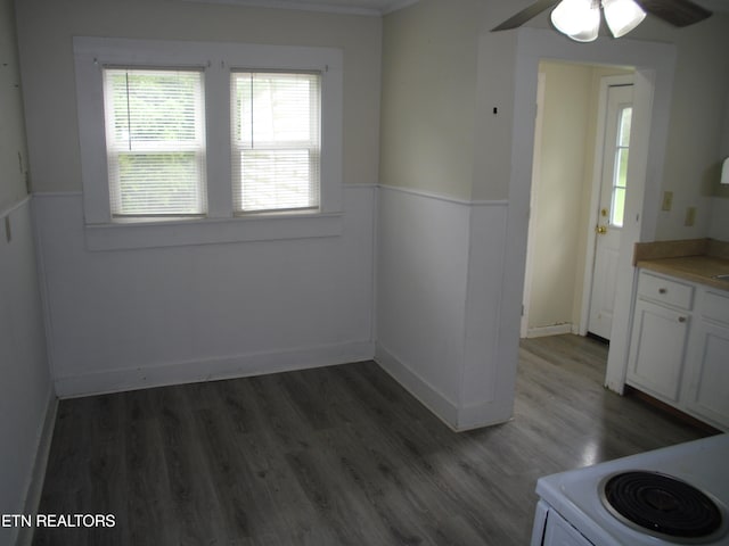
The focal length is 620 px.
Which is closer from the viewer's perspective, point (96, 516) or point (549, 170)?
point (96, 516)

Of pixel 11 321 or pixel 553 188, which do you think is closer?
pixel 11 321

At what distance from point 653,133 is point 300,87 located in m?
2.24

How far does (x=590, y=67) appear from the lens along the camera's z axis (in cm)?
480

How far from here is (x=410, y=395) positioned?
13.2 ft

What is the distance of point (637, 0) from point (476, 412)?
2463 millimetres

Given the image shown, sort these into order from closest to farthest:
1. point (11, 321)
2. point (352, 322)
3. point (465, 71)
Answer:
1. point (11, 321)
2. point (465, 71)
3. point (352, 322)

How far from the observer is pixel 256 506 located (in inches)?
112

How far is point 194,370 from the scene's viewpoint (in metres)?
4.17

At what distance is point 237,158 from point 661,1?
2.82m

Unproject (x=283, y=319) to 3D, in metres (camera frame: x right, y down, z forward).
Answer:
(-0.58, 0.33, 4.37)

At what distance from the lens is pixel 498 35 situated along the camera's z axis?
3.14 m

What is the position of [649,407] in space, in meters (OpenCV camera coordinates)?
(1.79, 0.85, 3.87)

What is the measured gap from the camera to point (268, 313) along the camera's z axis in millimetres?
4316

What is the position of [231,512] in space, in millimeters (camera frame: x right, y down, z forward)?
(-601, 1086, 2799)

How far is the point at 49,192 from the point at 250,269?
1292 millimetres

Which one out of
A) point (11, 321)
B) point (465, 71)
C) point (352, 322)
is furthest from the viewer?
point (352, 322)

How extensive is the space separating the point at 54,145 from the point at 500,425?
3.08 m

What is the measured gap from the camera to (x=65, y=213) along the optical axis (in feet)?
12.1

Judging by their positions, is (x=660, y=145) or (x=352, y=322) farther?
(x=352, y=322)

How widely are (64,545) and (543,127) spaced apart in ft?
13.5

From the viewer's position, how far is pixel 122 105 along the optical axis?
370cm

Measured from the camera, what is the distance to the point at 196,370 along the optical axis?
4176 mm
